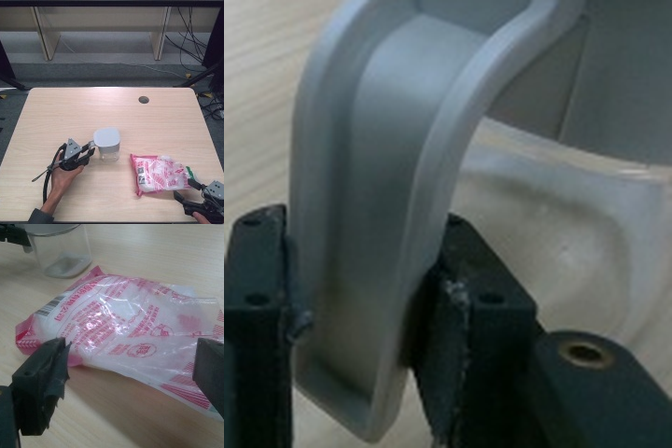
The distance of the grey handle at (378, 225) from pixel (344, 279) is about 0.4 inches.
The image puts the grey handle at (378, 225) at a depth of 3.2 inches.
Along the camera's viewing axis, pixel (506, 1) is 3.0 inches out.
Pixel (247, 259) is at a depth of 3.1 inches.
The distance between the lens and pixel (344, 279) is 3.4 inches.
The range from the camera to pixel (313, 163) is 3.0 inches.
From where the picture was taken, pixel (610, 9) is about 3.0 inches away.
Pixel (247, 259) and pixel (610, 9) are 2.1 inches apart.
